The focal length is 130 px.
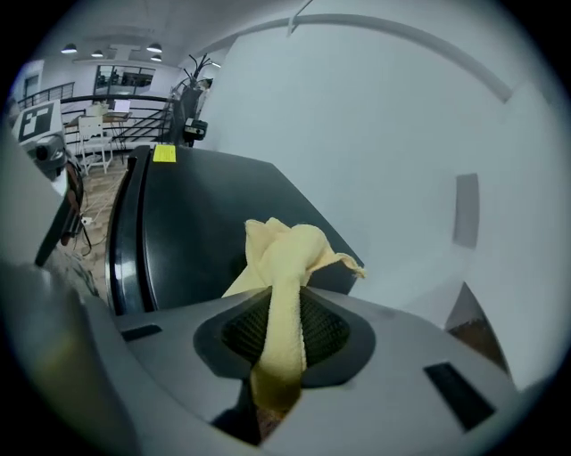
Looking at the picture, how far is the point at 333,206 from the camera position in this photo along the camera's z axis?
580mm

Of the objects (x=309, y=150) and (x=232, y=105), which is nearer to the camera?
(x=309, y=150)

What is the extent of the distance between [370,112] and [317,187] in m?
0.403

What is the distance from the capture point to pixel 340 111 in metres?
0.467

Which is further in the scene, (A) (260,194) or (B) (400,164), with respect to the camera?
(B) (400,164)

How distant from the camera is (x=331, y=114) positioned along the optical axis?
49.2 centimetres

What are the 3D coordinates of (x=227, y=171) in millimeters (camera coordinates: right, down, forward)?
(-135, -118, 275)

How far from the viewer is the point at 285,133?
64.6 cm

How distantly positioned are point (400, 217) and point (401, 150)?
0.835 feet

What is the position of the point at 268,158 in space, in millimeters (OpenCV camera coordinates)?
(-116, -393, 747)

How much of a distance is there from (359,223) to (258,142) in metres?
0.745

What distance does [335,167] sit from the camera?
0.544 m

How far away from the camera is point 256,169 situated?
348 millimetres

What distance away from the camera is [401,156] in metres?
0.381

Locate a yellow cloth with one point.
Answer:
(285, 258)

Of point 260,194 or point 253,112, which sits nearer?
point 260,194

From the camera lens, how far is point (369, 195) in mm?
483

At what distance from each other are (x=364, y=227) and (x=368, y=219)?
1.43 inches
